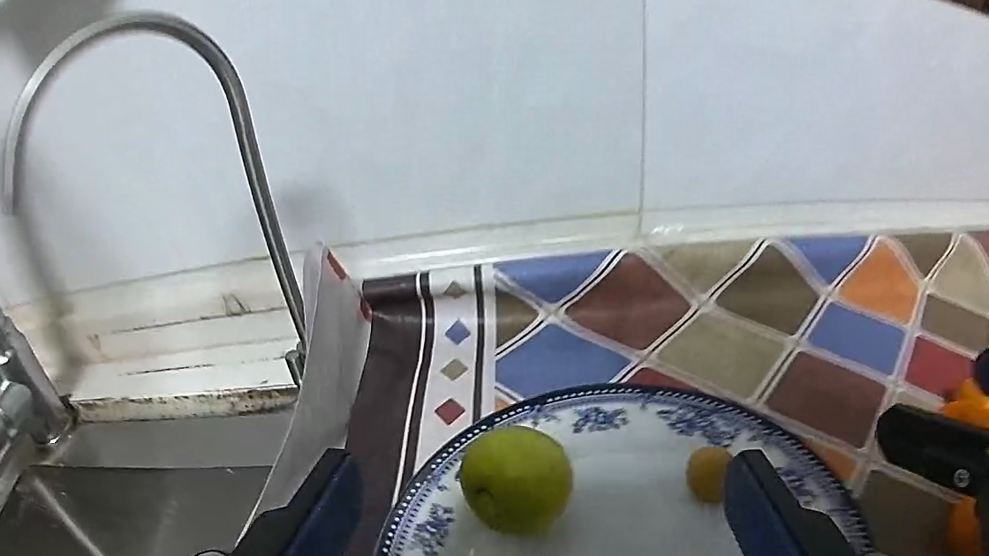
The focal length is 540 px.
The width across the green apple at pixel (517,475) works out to 1.9 inches.
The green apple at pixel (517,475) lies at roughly 8.5 inches from the camera.
